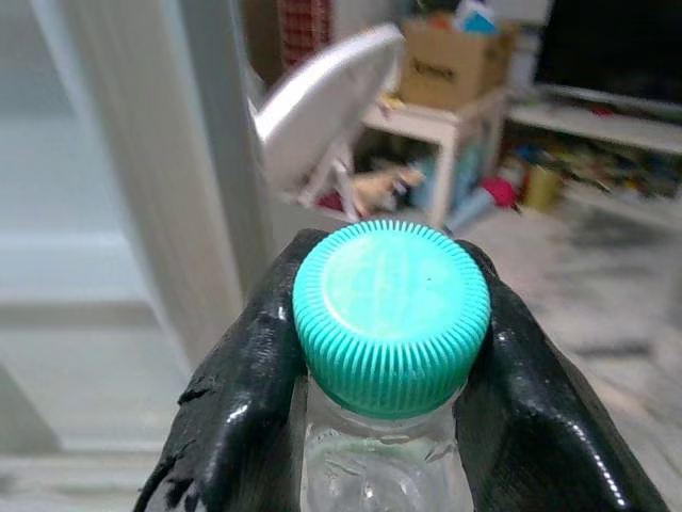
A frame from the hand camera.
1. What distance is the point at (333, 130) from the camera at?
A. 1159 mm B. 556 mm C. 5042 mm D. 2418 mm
B
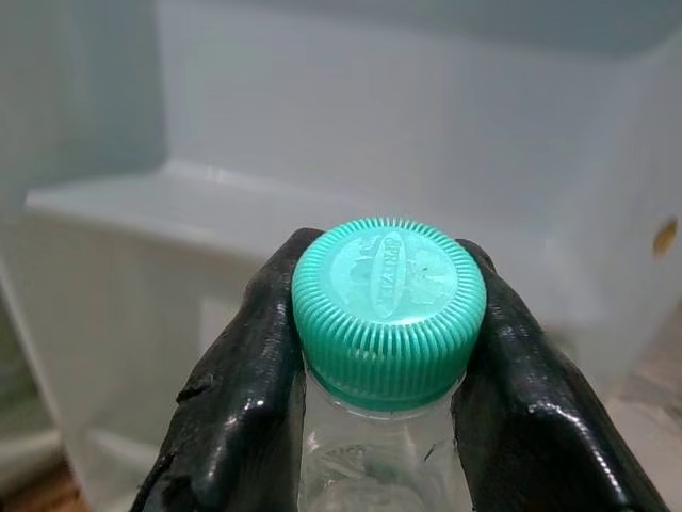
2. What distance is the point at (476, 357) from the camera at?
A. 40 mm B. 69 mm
B
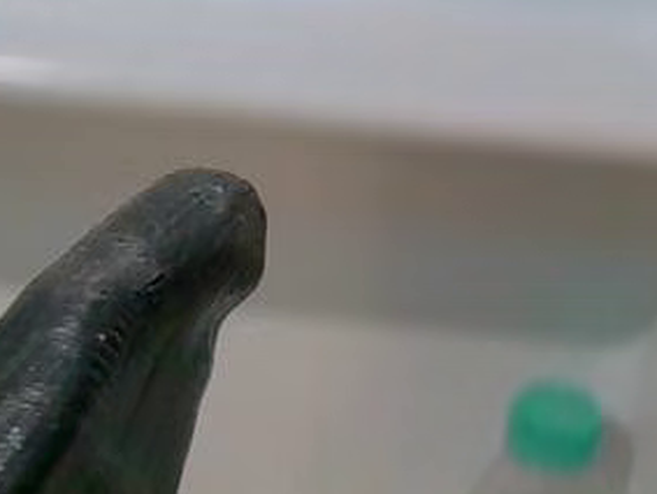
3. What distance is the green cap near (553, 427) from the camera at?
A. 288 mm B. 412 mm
A
